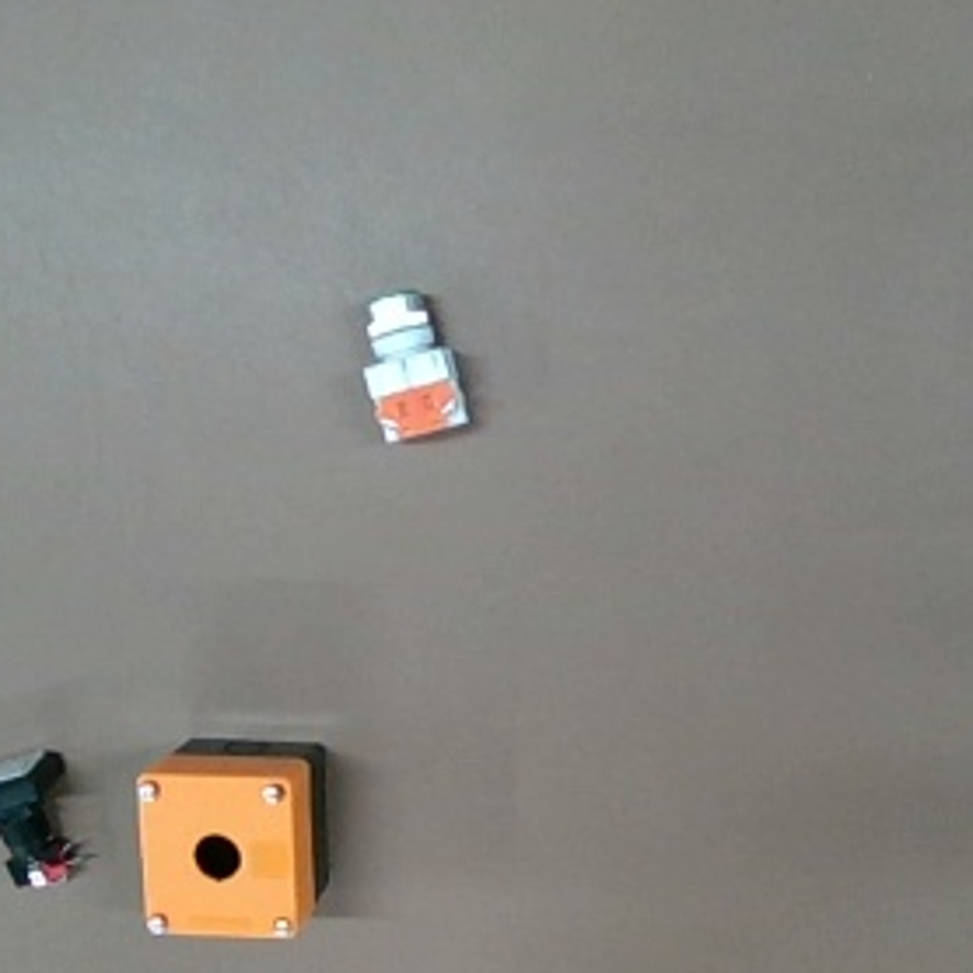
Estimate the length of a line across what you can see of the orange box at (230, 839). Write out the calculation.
Actual span ≈ 8.2 cm
Edges: (143, 842), (325, 837)
Span in the image = √((325 - 143)² + (842 - 837)²) = 182 px
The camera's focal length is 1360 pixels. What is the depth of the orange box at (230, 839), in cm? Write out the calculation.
Distance from the camera = focal length · actual span / span in the image = 1360 · 8.2 / 182 = 61.3 cm
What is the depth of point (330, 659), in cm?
65.6
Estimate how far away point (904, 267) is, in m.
0.600
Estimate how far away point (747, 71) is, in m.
0.587
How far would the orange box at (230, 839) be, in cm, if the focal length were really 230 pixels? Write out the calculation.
Distance from the camera = focal length · actual span / span in the image = 230 · 8.2 / 182 = 10.4 cm
